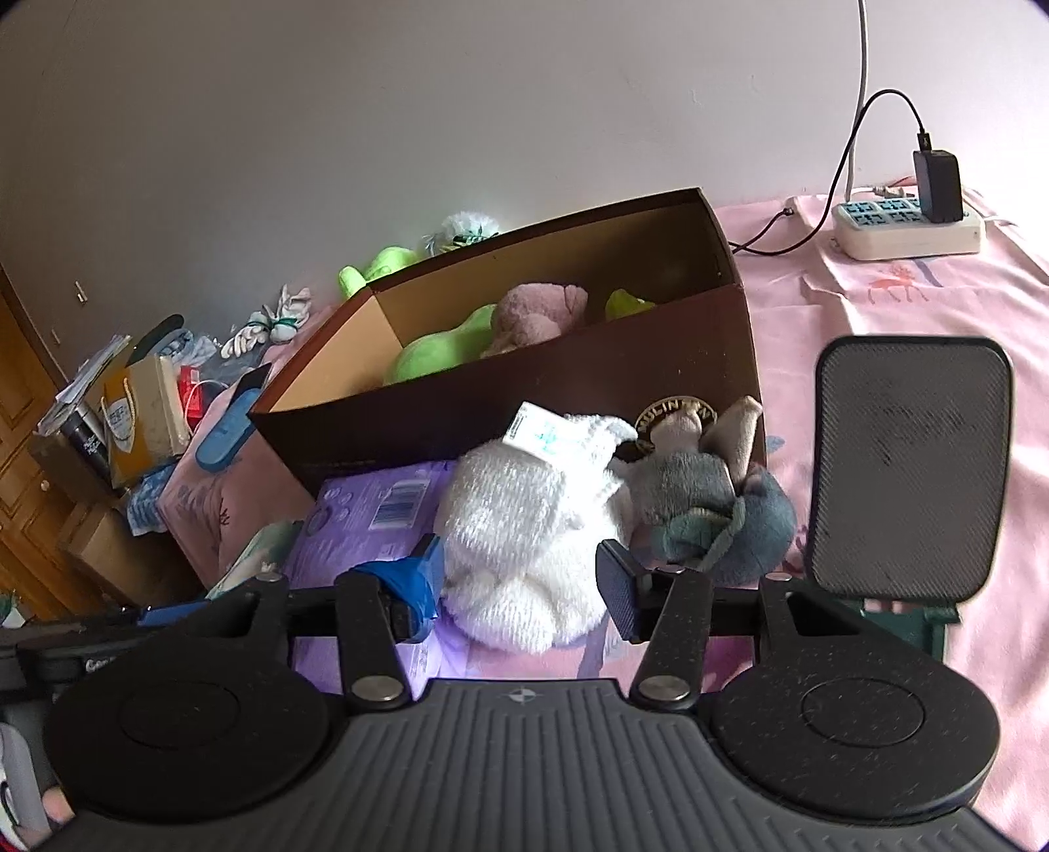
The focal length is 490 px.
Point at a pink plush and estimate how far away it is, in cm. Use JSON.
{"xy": [537, 314], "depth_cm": 29.3}
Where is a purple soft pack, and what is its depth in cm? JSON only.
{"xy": [374, 504], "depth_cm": 24.4}
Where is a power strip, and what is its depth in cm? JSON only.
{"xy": [908, 226], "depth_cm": 31.8}
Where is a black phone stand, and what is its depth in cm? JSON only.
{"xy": [905, 465], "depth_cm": 11.3}
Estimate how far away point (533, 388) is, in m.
0.222
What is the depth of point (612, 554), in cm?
11.5
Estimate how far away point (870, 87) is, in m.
0.384
